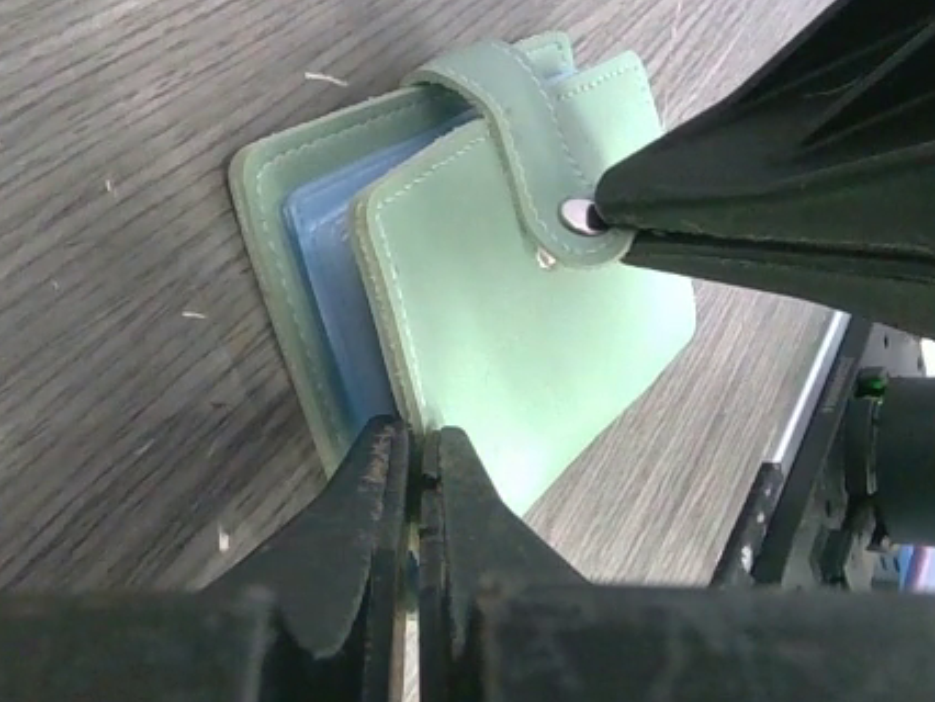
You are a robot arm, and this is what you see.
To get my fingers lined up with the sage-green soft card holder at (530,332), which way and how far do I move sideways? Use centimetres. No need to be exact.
2 centimeters right

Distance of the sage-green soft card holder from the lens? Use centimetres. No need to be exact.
approx. 16 centimeters

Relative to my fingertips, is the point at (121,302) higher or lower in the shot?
higher

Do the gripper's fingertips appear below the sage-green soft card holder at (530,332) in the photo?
yes

